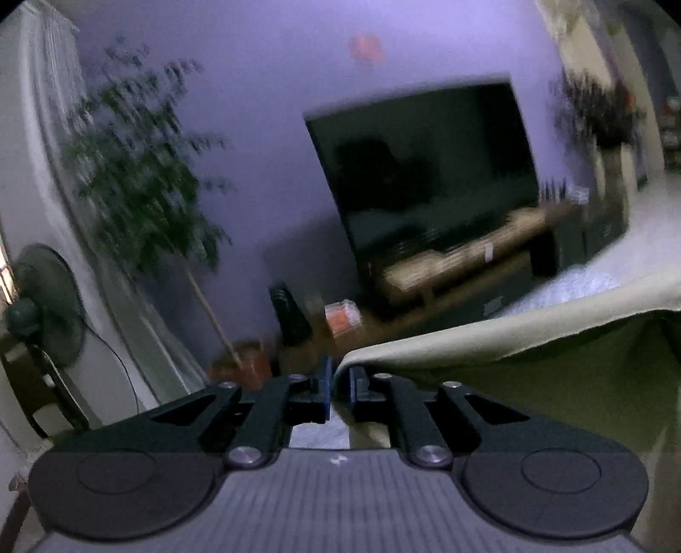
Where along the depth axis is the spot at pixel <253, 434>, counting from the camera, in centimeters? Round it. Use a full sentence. In this image, the depth of the spot at pixel <253, 434> is roughly 7 cm.
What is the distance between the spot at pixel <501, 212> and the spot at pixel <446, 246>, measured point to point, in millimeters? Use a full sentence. Measured point to point, the spot at pixel <501, 212> and the spot at pixel <446, 246> are 319 mm apart.
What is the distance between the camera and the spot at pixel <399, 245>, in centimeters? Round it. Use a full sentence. The spot at pixel <399, 245> is at a depth of 126 cm.
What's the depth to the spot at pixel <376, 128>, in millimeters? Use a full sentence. From the lens, the spot at pixel <376, 128> is about 1090 mm away.
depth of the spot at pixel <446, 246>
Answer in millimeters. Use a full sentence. The range from the camera to the spot at pixel <446, 246> is 1328 mm.
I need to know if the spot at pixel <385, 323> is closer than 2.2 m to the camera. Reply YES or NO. YES
